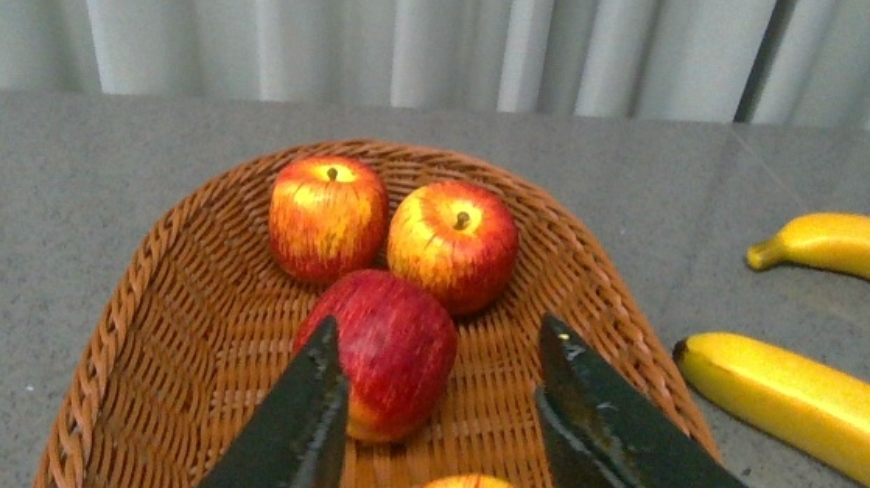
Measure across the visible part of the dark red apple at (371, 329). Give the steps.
True span ~ 6.8 cm
Opposite edges: (340, 280), (427, 418)
Span in the image = sqrt((427 - 340)**2 + (418 - 280)**2) = 163 px
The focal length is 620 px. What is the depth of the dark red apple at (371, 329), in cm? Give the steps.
Distance = focal length * true span / span in the image = 620 * 6.8 / 163 = 25.9 cm
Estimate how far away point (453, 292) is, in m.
0.32
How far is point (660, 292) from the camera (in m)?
0.40
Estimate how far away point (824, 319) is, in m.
0.38
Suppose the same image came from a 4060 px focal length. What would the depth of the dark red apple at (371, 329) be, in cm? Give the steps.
Distance = focal length * true span / span in the image = 4060 * 6.8 / 163 = 169.4 cm
